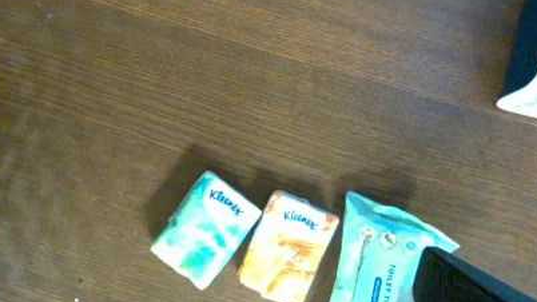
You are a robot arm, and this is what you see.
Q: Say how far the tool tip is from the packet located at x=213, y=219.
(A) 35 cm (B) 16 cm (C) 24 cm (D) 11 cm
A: C
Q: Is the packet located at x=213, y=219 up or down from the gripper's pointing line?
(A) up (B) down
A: B
